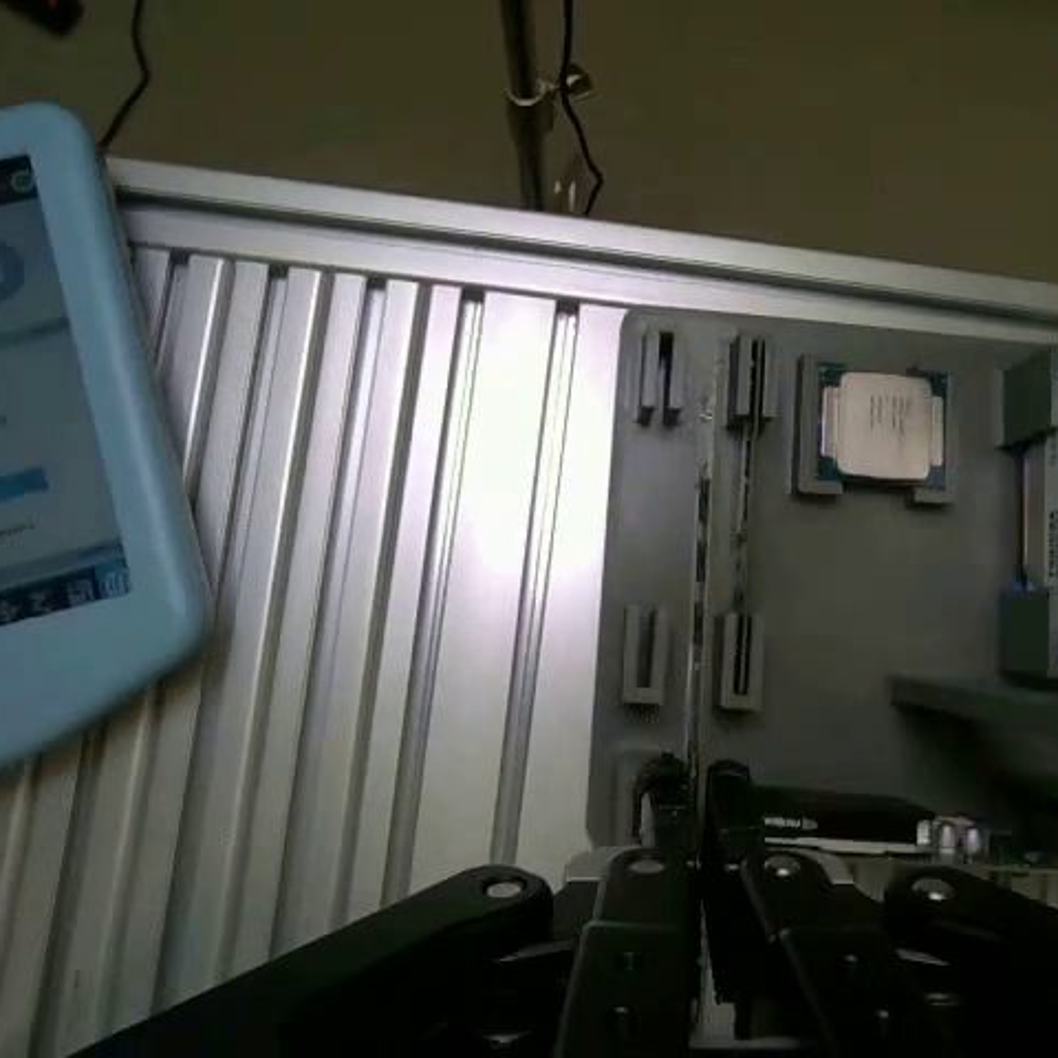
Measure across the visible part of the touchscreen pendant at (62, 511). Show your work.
True span: about 22.2 cm
Opposite edges: (62, 109), (62, 737)
Span in the image = 737 - 109 = 628 px
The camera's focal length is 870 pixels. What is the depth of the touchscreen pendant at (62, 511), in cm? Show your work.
Depth = focal length * true span / span in the image = 870 * 22.2 / 628 = 30.8 cm
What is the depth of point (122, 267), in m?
0.311
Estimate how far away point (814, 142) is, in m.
1.292
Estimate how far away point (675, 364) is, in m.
0.332
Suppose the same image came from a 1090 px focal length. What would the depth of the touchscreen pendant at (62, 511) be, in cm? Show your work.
Depth = focal length * true span / span in the image = 1090 * 22.2 / 628 = 38.5 cm
